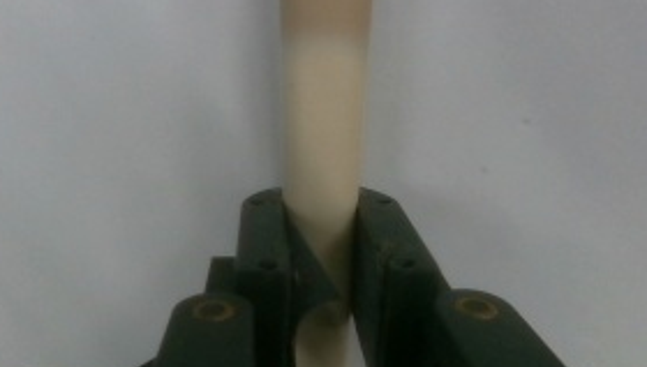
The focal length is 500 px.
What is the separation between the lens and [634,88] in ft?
0.42

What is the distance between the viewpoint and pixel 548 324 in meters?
0.14

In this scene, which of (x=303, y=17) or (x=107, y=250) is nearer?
(x=303, y=17)

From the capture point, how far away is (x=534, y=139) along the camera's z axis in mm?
132

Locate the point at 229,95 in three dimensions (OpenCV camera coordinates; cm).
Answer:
(-2.5, -2.4, 13.3)

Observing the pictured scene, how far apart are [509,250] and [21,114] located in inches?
5.42

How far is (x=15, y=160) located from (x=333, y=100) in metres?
0.10

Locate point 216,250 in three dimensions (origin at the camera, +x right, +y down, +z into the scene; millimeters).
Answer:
(-30, 19, 139)

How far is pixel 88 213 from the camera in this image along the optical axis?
0.14 meters

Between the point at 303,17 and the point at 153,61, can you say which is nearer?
the point at 303,17

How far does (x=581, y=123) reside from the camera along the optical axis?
0.427 feet

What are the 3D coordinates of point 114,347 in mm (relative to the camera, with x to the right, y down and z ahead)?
(-62, 48, 141)

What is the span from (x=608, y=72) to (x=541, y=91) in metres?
0.01

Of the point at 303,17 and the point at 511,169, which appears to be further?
the point at 511,169

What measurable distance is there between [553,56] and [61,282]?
0.14 meters

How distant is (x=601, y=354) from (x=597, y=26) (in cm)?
8.8

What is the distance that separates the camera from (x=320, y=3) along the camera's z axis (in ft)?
0.25

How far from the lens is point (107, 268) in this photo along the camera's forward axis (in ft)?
0.45

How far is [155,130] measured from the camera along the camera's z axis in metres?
0.13

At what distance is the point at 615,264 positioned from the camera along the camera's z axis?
140 mm
